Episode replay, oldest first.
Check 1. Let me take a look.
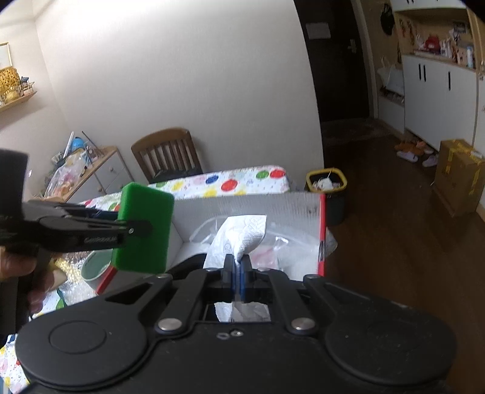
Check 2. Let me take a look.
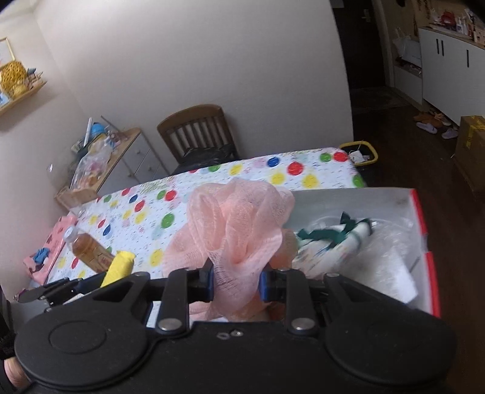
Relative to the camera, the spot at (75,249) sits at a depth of 40.9 cm.
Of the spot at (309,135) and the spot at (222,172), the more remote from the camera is the spot at (309,135).
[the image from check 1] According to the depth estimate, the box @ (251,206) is 35.0 cm from the camera.
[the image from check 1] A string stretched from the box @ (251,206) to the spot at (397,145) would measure 229.5 cm.
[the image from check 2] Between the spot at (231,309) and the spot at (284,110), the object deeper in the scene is the spot at (284,110).
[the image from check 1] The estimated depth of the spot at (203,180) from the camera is 65.1 cm.
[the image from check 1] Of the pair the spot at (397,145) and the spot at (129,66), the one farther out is the spot at (397,145).
